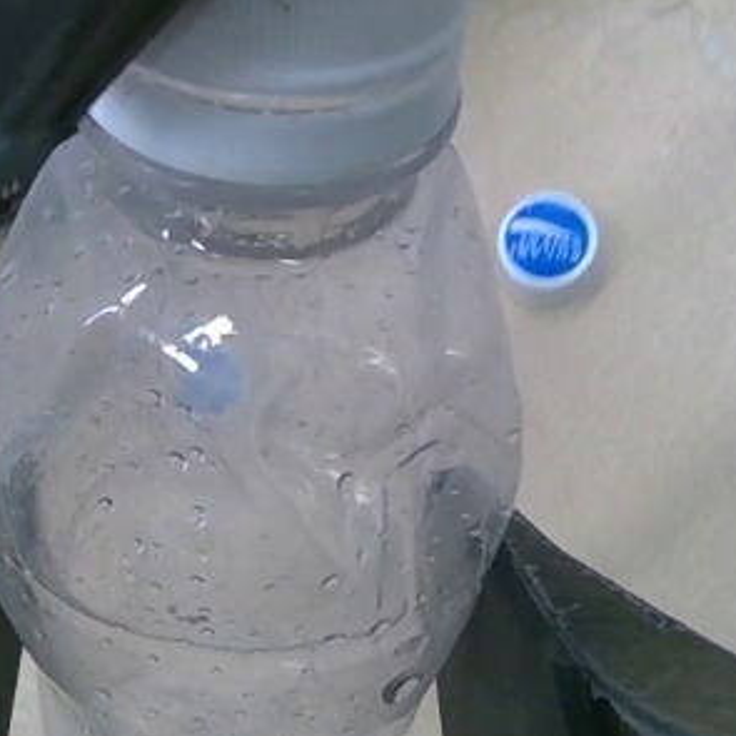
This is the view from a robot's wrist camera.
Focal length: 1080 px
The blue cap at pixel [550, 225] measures 2.9 centimetres across.
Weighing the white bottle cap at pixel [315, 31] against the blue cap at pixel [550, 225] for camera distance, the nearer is the white bottle cap.
